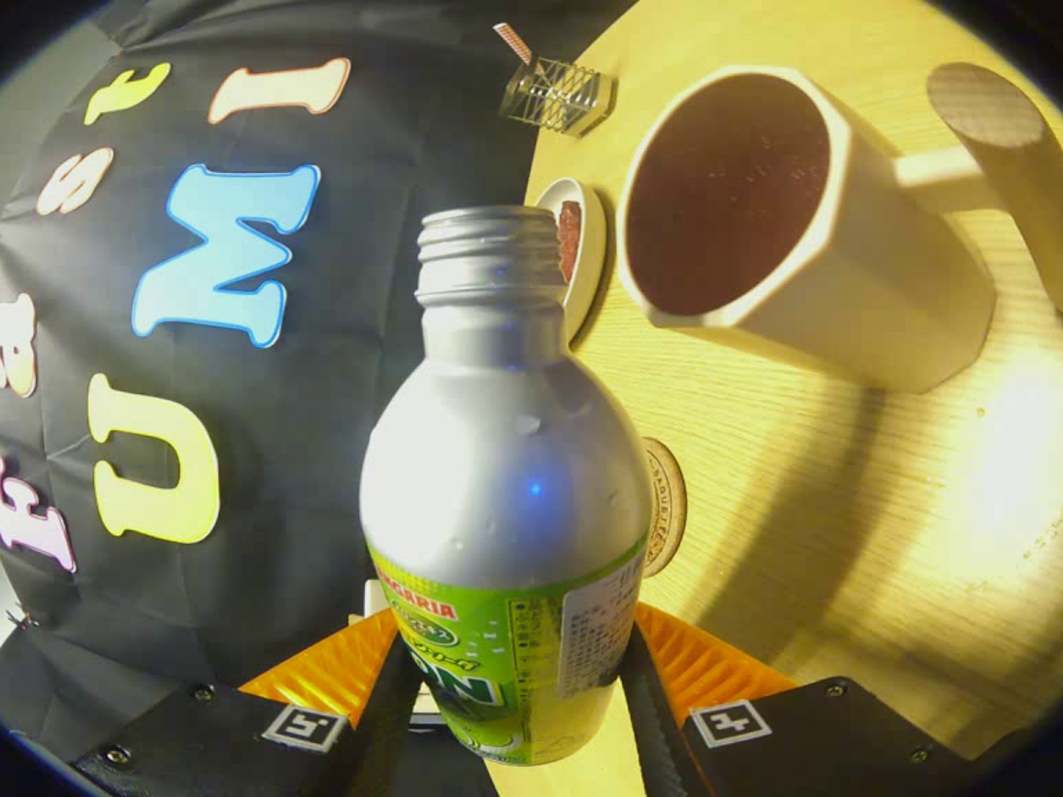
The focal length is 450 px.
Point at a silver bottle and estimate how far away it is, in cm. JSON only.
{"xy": [508, 493], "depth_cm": 7.5}
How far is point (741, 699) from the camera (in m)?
0.077
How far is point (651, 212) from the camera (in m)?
0.106
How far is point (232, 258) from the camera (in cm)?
53.5
